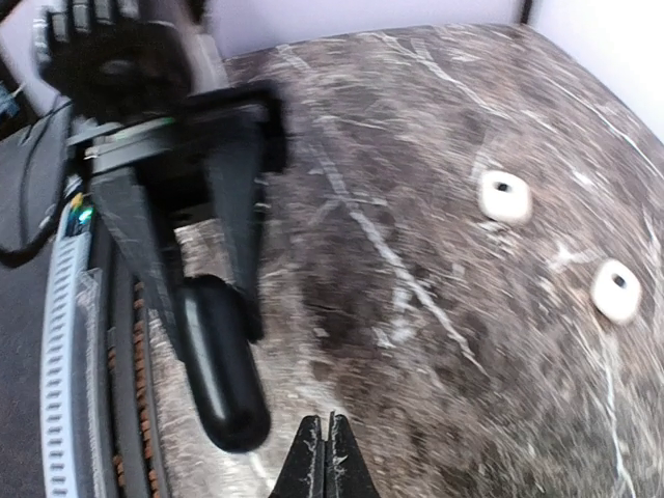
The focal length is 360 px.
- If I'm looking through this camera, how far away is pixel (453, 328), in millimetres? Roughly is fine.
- 251 millimetres
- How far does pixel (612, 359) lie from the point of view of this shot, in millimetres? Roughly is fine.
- 218 millimetres
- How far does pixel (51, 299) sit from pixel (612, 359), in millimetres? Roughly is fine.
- 522 millimetres
